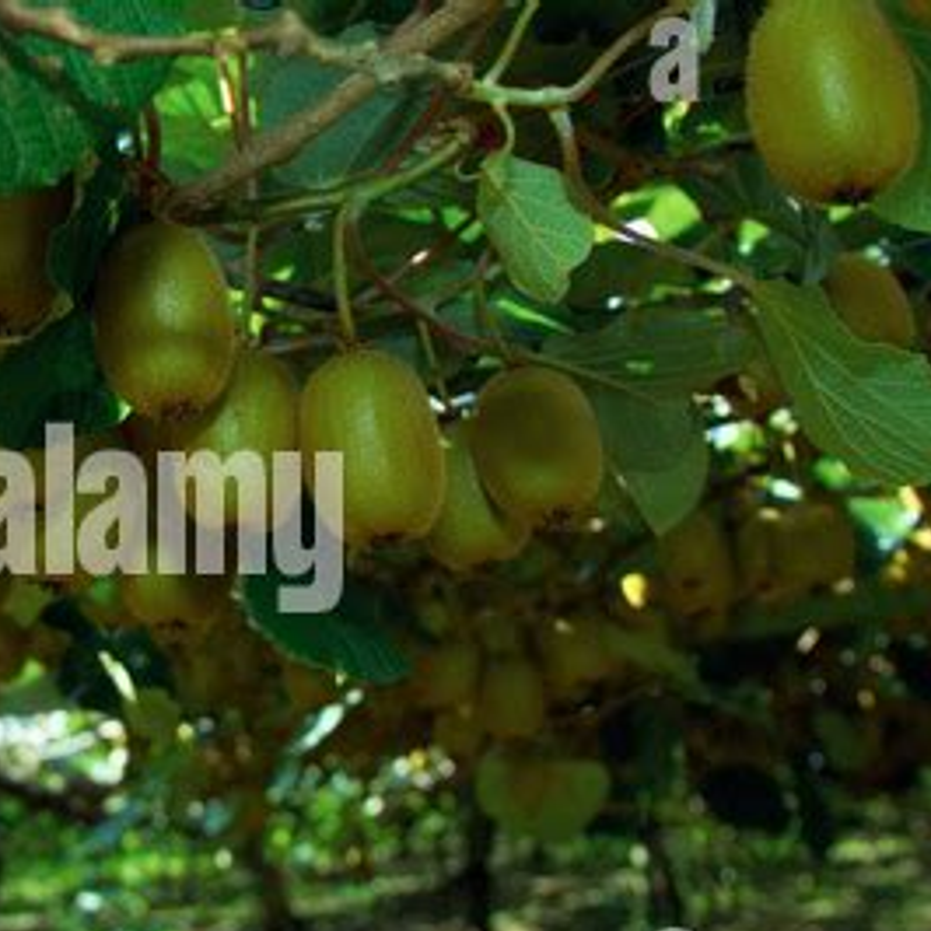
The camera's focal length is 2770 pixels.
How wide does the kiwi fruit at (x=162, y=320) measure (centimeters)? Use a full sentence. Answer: A gripper closing on the kiwi fruit at (x=162, y=320) needs an opening of about 4.8 cm.
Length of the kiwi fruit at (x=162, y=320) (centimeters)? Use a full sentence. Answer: Taking its longest dimension, the kiwi fruit at (x=162, y=320) measures about 6.9 cm.
